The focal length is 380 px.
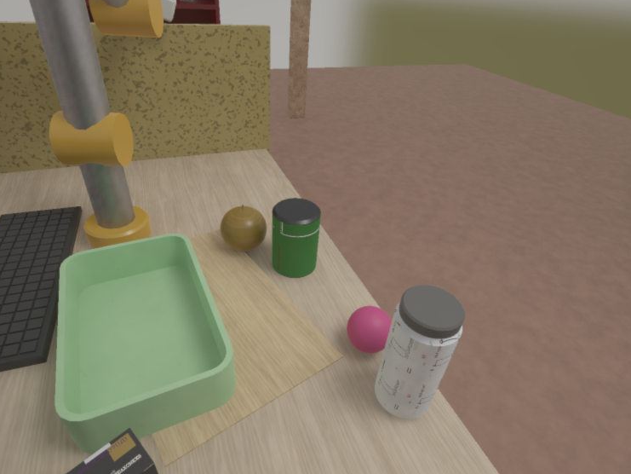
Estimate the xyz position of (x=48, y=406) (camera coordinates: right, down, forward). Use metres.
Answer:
(-0.295, 0.187, 0.412)

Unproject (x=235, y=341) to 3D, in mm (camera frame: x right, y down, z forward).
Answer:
(-106, 138, 500)

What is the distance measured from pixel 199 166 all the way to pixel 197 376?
63.4cm

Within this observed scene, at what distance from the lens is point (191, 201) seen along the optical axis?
0.782 metres

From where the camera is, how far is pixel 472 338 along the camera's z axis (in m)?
1.414

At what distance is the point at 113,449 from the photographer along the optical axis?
0.291m

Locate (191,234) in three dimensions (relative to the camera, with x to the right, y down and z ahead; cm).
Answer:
(-22.8, -0.5, 69.1)

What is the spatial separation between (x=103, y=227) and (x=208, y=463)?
1.395 ft

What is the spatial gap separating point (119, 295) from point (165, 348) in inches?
5.09

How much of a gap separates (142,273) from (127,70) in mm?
483

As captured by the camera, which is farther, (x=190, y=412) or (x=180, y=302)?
(x=180, y=302)

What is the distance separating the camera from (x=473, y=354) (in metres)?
1.354

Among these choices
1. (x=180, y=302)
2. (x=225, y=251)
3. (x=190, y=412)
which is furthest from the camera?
(x=225, y=251)

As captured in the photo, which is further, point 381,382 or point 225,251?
point 225,251

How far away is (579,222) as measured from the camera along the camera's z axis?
215.3cm

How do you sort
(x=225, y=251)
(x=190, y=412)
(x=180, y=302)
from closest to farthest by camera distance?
(x=190, y=412) → (x=180, y=302) → (x=225, y=251)

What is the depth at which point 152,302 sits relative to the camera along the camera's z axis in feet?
1.776

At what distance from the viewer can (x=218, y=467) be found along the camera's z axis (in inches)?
14.81

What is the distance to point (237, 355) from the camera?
1.582 feet

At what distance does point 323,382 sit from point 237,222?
28.4 cm

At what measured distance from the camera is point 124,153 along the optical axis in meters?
0.578

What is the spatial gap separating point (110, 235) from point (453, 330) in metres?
0.537
